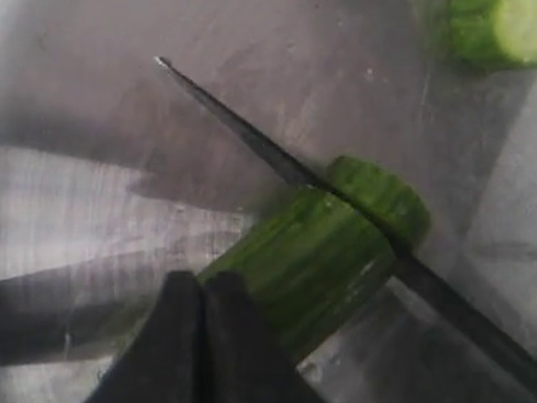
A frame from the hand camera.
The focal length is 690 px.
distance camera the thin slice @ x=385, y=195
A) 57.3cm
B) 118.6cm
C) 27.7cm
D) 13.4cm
D
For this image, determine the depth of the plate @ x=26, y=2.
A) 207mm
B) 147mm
B
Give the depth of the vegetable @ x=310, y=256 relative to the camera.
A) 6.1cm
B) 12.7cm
B
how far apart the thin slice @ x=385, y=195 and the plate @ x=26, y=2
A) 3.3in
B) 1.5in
A
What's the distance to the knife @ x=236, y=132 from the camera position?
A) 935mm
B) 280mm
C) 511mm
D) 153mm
D
